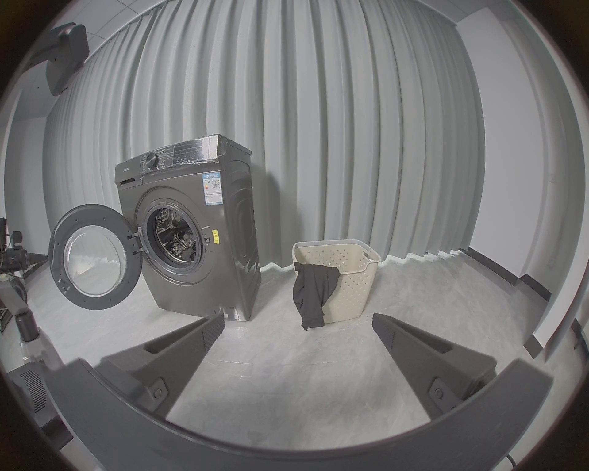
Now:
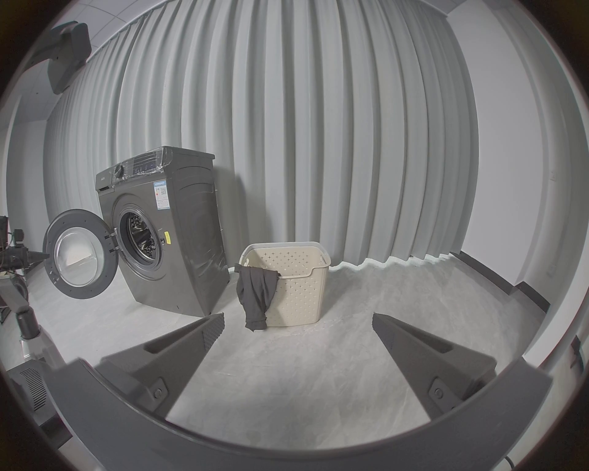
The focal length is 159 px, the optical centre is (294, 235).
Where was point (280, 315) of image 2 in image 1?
[330, 311]
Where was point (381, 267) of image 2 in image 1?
[402, 263]
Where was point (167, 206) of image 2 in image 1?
[218, 201]
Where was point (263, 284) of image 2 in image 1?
[325, 281]
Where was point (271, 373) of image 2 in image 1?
[332, 368]
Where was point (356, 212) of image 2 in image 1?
[382, 211]
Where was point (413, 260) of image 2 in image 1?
[428, 256]
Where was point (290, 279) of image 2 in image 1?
[347, 275]
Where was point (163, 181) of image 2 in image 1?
[216, 173]
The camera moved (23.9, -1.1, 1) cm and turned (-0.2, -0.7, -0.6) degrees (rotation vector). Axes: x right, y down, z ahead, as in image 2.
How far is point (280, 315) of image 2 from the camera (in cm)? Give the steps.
Match in image 1: (330, 311)
Lens distortion: too large to triangulate
Depth ≈ 68.5 cm
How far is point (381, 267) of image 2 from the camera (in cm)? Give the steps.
Match in image 1: (402, 263)
Lens distortion: too large to triangulate
Depth ≈ 120.7 cm
